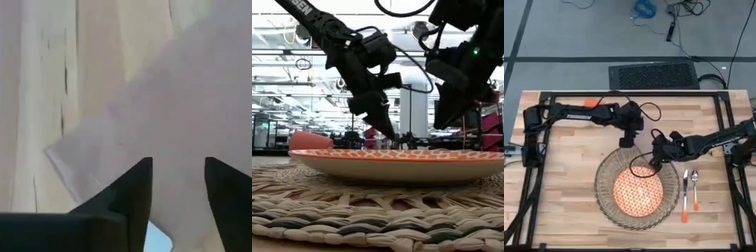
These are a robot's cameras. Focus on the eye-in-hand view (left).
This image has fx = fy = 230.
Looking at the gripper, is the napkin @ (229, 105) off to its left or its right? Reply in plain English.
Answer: The napkin @ (229, 105)? right.
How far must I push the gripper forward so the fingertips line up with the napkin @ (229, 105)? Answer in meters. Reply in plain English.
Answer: Approximately 0.064 m.
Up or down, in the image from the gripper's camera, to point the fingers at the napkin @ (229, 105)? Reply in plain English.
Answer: Looks like up.
